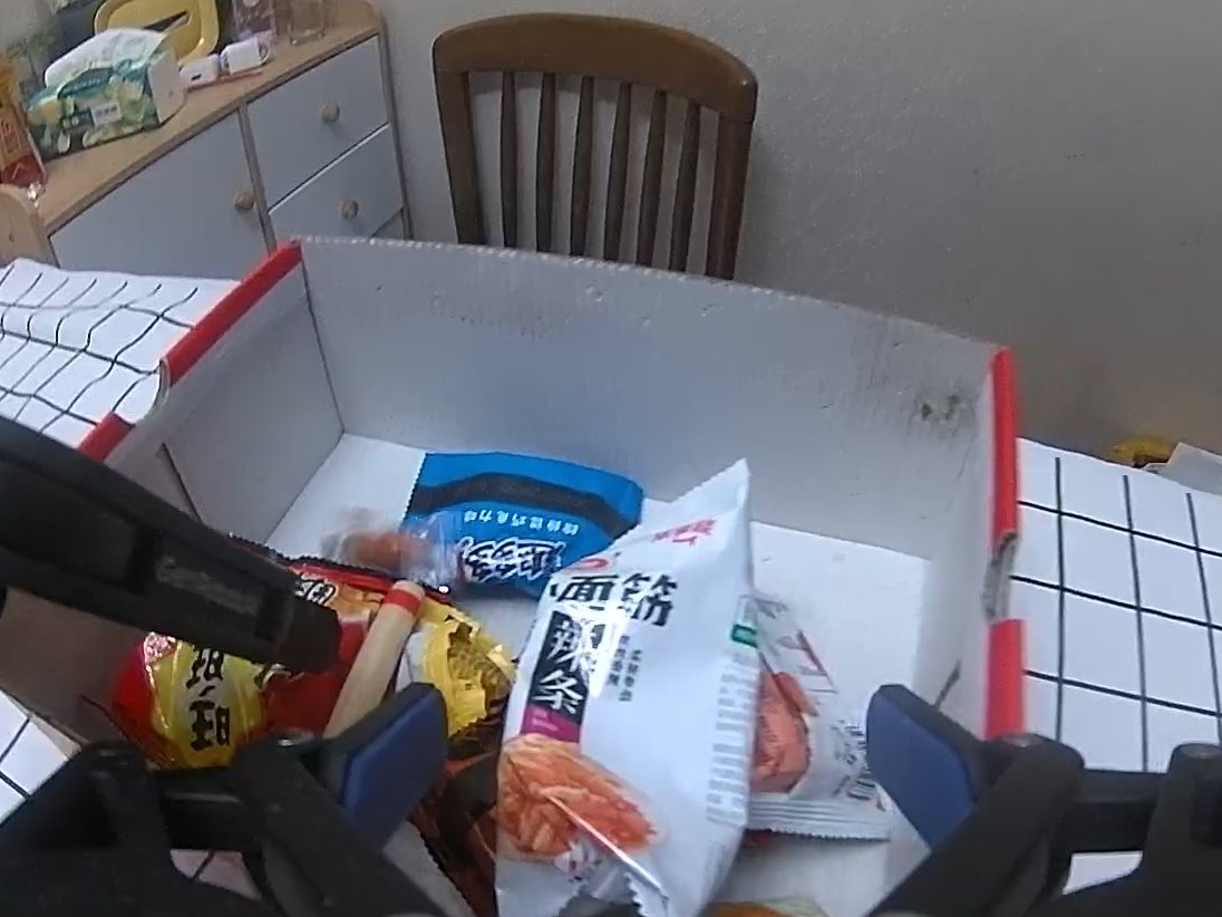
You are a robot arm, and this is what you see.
The box located at 303,401 stays where it is. Does the white spicy-strip bag located at 626,753 need to be moved left or right to reach it? Answer: Left.
For a robot that picked up the cluttered sideboard located at 279,153, which way would it carry it to reach the white spicy-strip bag located at 626,753, left or right in the frame? Answer: Right.
Is the white spicy-strip bag located at 626,753 more than 100 mm wide from edge to edge? Return a boolean. Answer: False
The cluttered sideboard located at 279,153 doesn't move. Which direction in the frame, up or down, does the box located at 303,401 have to travel to reach it? Answer: Up.
camera-relative depth of the cluttered sideboard located at 279,153 versus the white spicy-strip bag located at 626,753: farther or closer? Answer: Farther.
